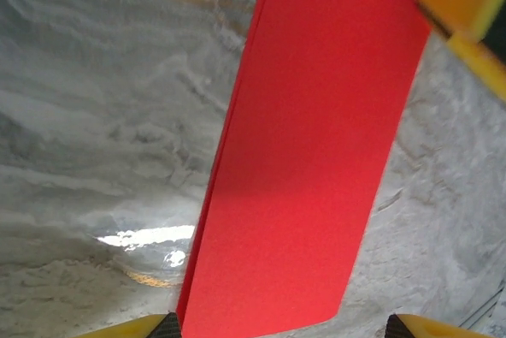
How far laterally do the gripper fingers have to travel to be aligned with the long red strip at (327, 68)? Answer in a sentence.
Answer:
Centering the tool tip on the long red strip at (327, 68) calls for a sideways translation of 0.016 meters right.
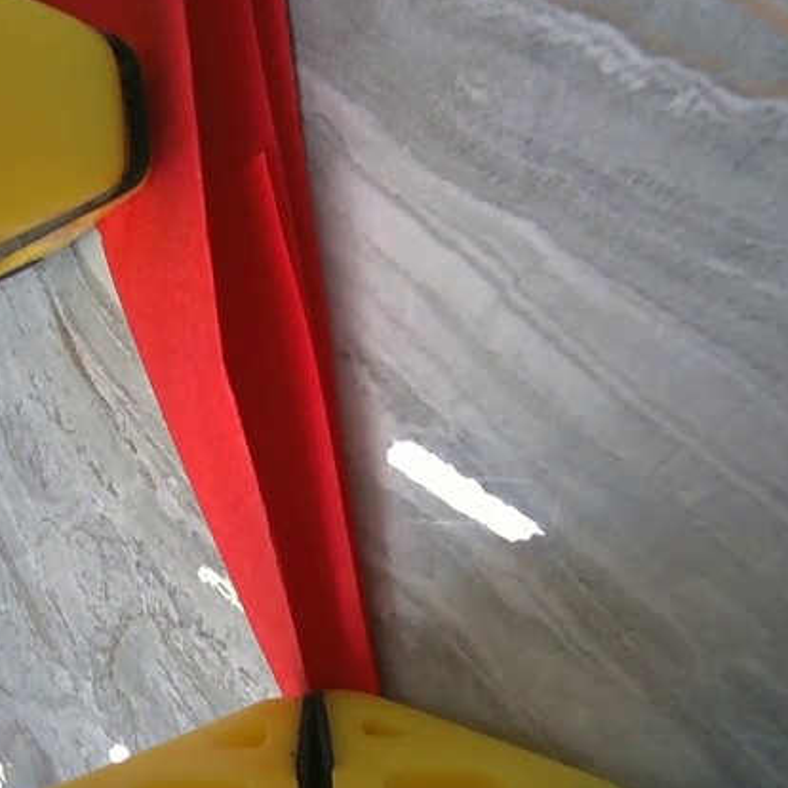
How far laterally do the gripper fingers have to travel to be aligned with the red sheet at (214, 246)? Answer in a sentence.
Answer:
Centering the tool tip on the red sheet at (214, 246) calls for a sideways translation of 0.012 meters left.
